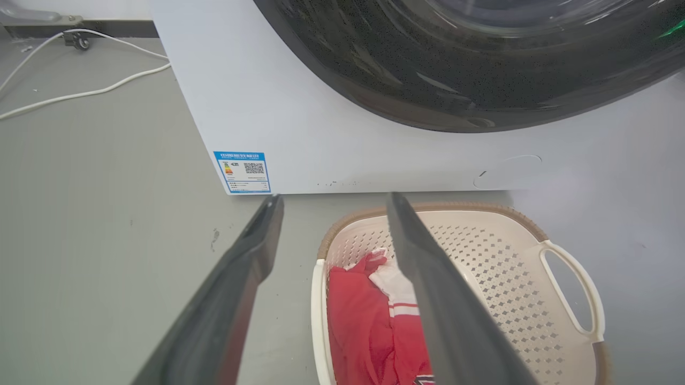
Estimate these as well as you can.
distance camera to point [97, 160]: 51.5 cm.
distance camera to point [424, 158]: 42.4 cm.
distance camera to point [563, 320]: 30.2 cm.
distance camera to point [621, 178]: 63.1 cm.
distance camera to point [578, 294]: 44.7 cm.
